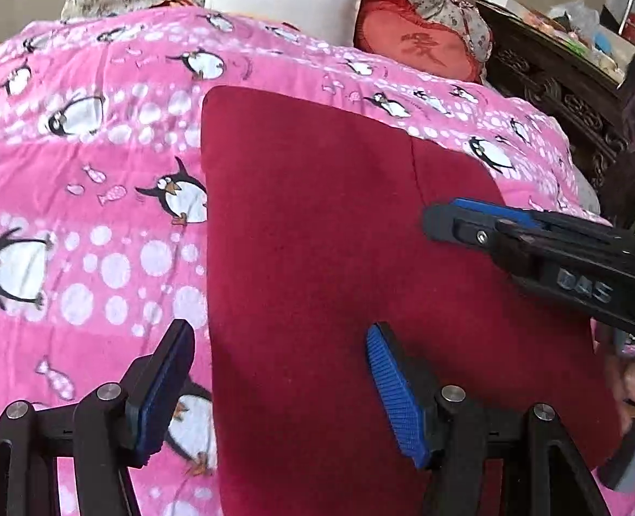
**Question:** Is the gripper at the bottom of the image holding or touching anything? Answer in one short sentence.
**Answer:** Its jaws are open on either side of the cloth's left edge, and it isn't clearly gripping anything.

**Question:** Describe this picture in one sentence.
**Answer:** Black grippers with blue pads are around a piece of dark red cloth on a bed with a pink penguin-print cover, with cushions and carved dark wood behind it.

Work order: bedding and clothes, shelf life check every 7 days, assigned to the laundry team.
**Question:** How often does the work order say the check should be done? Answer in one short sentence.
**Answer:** The check should be done every 7 days.

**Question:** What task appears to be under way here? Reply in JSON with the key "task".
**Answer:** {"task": "handling a dark red cloth item on a bed, possibly to fold it"}

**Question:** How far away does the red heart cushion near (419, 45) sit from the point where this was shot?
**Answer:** The depth is 0.734 m.

